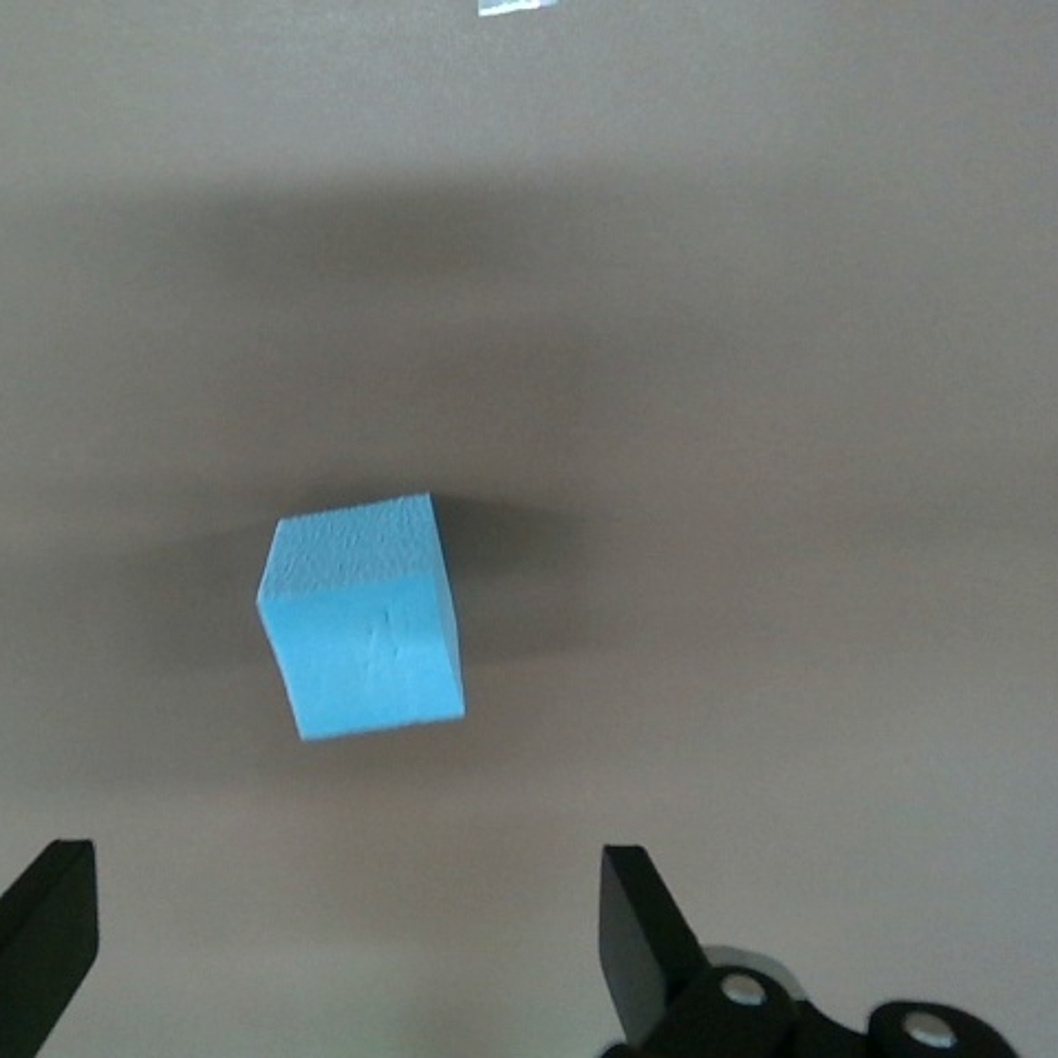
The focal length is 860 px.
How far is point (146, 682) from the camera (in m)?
0.38
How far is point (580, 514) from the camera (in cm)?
33.6
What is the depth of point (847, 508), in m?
0.33
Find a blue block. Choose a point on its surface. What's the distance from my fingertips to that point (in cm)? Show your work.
Where the fingertips would meet: at (352, 861), depth: about 16.4 cm
Blue block: at (351, 600), depth: about 27.5 cm
Forward = object depth - fingertip depth = 27.5 - 16.4 = 11.1 cm
Right of the fingertips: about -0.7 cm
Down from the fingertips: about -4.2 cm
Total distance = sqrt(forward^2 + right^2 + down^2) = sqrt(11.1^2 + (-0.7)^2 + (-4.2)^2) = 11.9 cm
